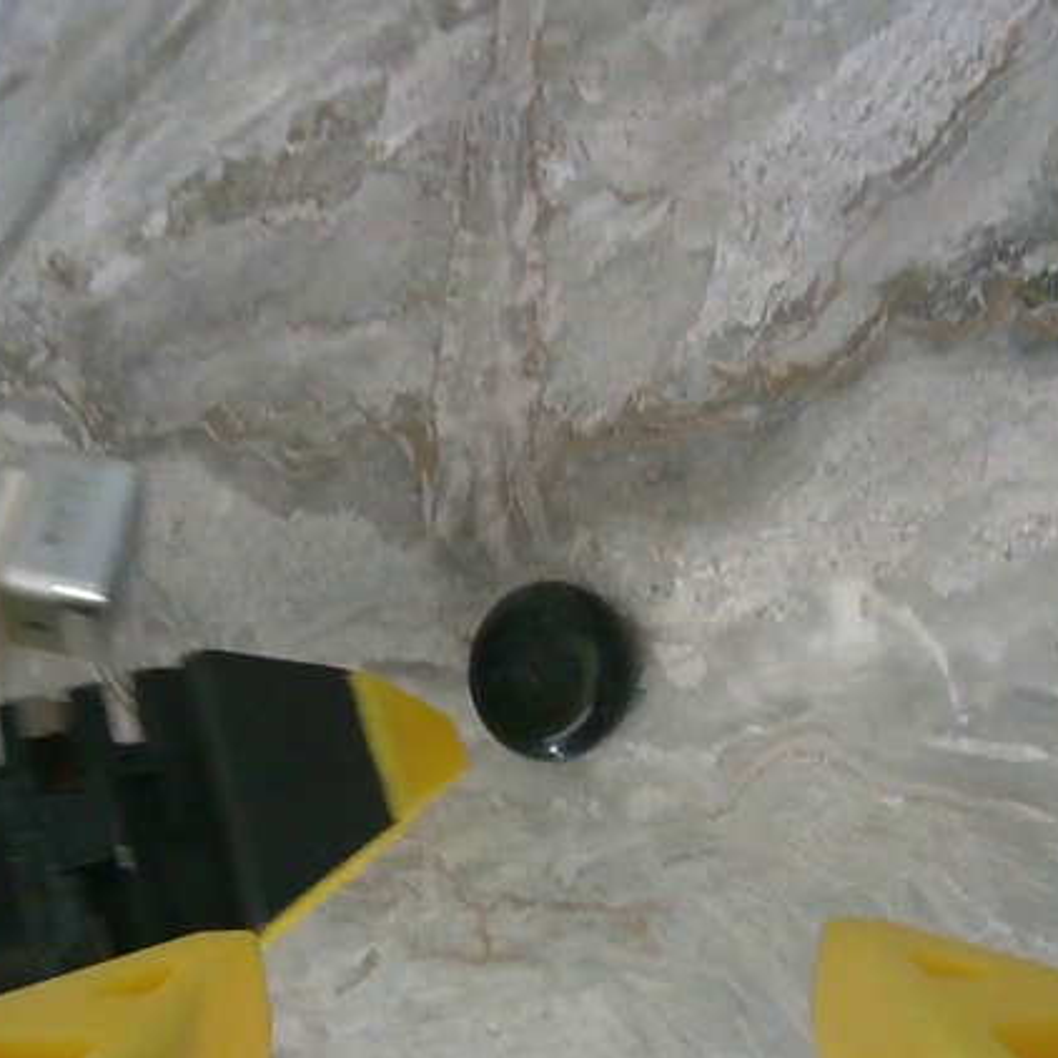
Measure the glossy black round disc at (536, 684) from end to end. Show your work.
Physical size ≈ 4.7 cm
Edges: (490, 731), (611, 610)
Size in the image = √((611 − 490)² + (731 − 610)²) = 171 px
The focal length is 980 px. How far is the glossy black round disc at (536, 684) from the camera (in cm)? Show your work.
Distance from the camera = focal length × physical size ÷ size in the image = 980 × 4.7 ÷ 171 = 26.9 cm
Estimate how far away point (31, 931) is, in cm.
16.1
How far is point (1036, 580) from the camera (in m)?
0.217
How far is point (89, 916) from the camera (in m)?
0.165
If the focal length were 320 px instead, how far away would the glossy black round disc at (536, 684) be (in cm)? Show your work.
Distance from the camera = focal length × physical size ÷ size in the image = 320 × 4.7 ÷ 171 = 8.8 cm
